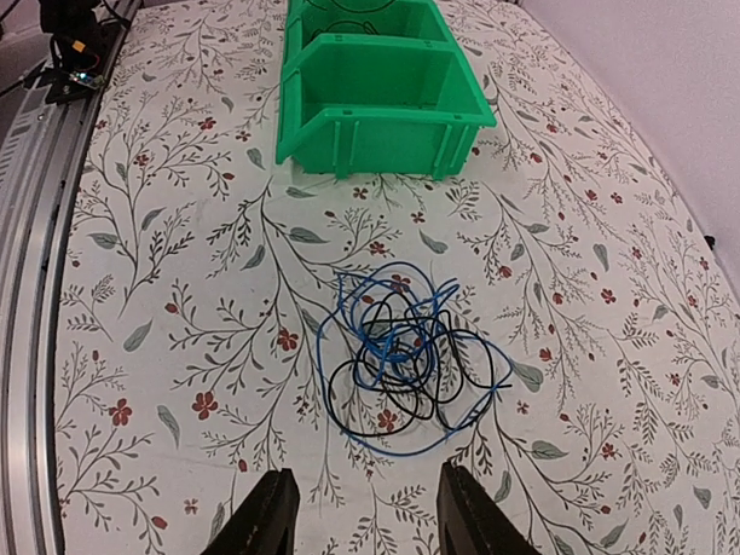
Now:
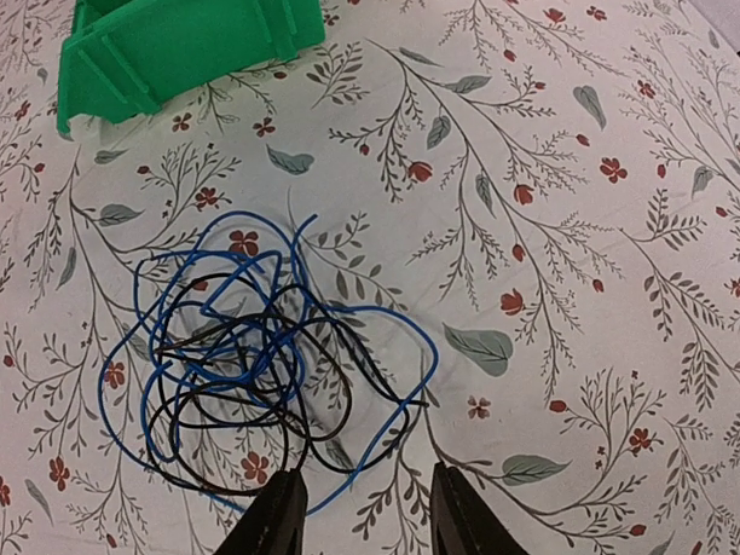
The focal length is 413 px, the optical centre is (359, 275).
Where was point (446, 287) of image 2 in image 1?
[512, 337]
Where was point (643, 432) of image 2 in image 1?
[610, 446]
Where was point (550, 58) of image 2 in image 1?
[584, 223]
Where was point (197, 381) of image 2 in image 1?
[357, 358]
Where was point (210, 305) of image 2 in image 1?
[375, 313]
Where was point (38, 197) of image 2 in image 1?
[226, 198]
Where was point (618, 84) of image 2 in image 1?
[620, 246]
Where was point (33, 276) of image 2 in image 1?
[215, 253]
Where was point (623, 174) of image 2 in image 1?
[613, 300]
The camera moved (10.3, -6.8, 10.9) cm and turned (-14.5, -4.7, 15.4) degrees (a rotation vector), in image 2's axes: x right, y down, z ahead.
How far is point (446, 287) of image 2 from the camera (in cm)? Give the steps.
Match in image 1: (512, 337)
Lens distortion: too large to triangulate
Depth by eye ≈ 18.2 cm
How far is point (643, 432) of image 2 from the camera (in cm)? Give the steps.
Match in image 1: (610, 446)
Lens distortion: too large to triangulate
Depth by eye ≈ 15.7 cm
